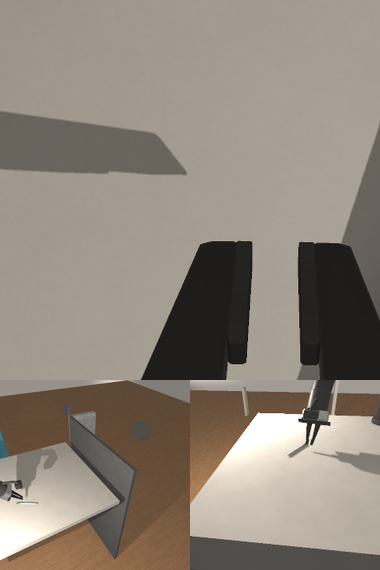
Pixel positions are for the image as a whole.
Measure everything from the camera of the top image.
In the real scene, the spot at <343, 82> and the spot at <241, 127> are separated by 0.9 inches, point to point.
The direct distance between the spot at <340, 84> and the spot at <153, 32> works out to 1.5 inches.
The estimated depth of the spot at <241, 127> from the camera is 4.2 inches.
From the viewpoint of this photo, the spot at <153, 32> is 4.4 inches away.
From where the picture was taken, the spot at <343, 82> is about 4.1 inches away.
The depth of the spot at <96, 226> is 4.3 inches.
From the viewpoint of this photo, the spot at <269, 237> is 4.1 inches away.
